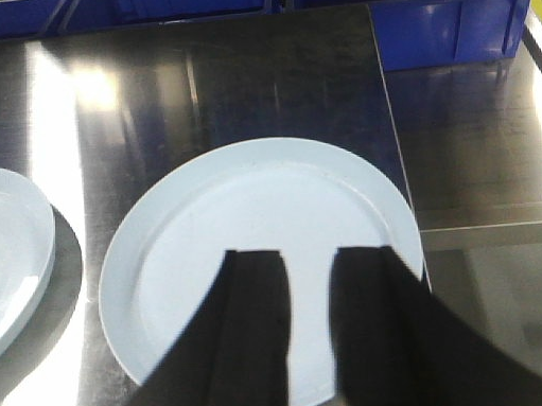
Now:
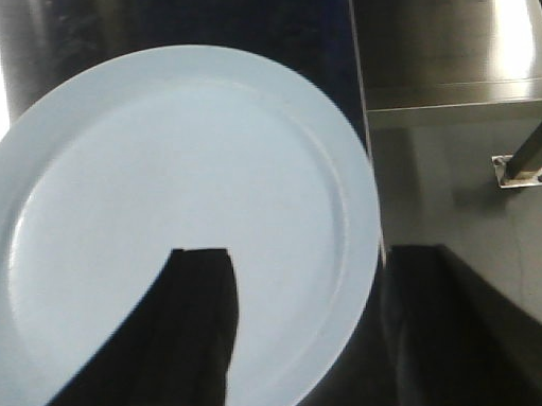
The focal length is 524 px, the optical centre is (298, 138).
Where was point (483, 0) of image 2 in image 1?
[522, 133]
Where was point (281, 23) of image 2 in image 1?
[339, 125]
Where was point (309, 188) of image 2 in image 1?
[365, 237]
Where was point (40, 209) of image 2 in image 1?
[161, 257]
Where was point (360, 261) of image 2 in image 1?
hidden
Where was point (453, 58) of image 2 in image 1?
[500, 183]
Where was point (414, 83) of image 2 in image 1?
[465, 206]
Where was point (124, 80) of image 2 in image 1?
[223, 164]
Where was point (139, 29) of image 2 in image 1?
[233, 134]
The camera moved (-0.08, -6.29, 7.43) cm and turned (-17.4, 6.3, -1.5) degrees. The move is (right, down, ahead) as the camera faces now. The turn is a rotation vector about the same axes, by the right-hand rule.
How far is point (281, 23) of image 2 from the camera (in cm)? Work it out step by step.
In image 1: (339, 125)
Lens distortion: small
With the camera's turn undone = (339, 125) rotated by (17.4, -6.3, 1.5) degrees = (284, -40)
Parallax in y = -40 - 23 = -63 px
Pixels from centre = -40 - 138 = -178 px
Depth = (focal length * move down - pixels from centre * move ahead) / parallax = (524 * (-6.29) - (-178) * 7.43) / (-63) = (-3295.96 - (-1322.54)) / (-63) = -1973.42 / (-63) = 31.3 cm
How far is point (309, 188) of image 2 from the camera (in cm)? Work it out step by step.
In image 1: (365, 237)
Lens distortion: small
With the camera's turn undone = (365, 237) rotated by (17.4, -6.3, 1.5) degrees = (306, 77)
Parallax in y = 77 - 188 = -111 px
Pixels from centre = 77 - 138 = -61 px
Depth = (focal length * move down - pixels from centre * move ahead) / parallax = (524 * (-6.29) - (-61) * 7.43) / (-111) = (-3295.96 - (-453.23)) / (-111) = -2842.73 / (-111) = 25.6 cm
